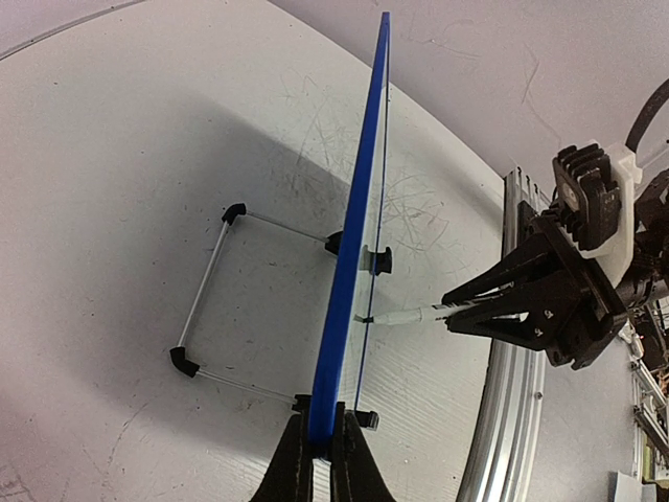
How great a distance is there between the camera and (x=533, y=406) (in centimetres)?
36.9

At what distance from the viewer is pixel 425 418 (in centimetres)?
31.2

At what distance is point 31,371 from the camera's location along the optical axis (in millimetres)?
181

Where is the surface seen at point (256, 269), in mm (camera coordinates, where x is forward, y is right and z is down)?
(309, -61, 22)

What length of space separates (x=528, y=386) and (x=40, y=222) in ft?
1.833

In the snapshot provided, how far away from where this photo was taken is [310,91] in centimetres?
48.3

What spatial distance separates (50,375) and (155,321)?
0.093m

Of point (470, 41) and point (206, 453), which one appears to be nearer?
point (206, 453)

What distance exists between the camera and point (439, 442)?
0.304m

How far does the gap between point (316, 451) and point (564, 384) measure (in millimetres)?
551

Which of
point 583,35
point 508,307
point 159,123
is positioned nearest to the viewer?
point 508,307

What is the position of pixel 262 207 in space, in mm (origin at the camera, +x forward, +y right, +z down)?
(344, -62, -36)

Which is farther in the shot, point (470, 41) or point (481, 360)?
point (470, 41)

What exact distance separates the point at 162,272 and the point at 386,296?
0.720ft

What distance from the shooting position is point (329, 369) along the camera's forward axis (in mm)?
79

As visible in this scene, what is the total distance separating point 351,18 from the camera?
0.591 metres

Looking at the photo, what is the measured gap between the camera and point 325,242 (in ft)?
1.179
